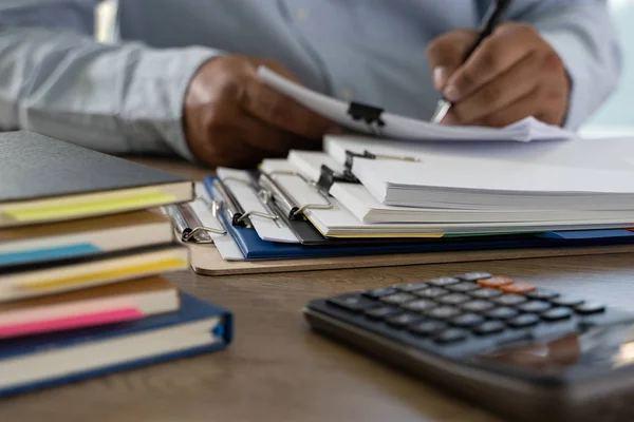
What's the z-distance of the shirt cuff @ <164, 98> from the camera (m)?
The range from the camera to the shirt cuff @ <164, 98> is 0.949 meters.
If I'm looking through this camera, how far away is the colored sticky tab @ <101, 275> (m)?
From the viewpoint of this photo, the colored sticky tab @ <101, 275> is 0.503 meters away.
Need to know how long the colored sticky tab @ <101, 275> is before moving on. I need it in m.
The longest visible dimension of the colored sticky tab @ <101, 275> is 0.078 meters.
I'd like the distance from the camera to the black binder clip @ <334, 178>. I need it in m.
From the viewpoint of this photo, the black binder clip @ <334, 178> is 0.723 meters away.
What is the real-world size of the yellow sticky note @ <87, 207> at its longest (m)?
At its longest, the yellow sticky note @ <87, 207> measures roughly 0.076 meters.
